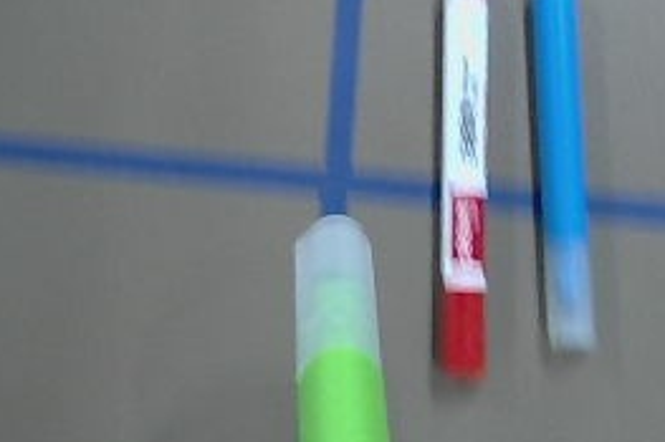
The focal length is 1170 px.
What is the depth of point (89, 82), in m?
0.440
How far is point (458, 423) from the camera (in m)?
0.414
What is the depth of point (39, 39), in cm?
44.3
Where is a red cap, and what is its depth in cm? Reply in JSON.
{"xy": [458, 306], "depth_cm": 41.0}
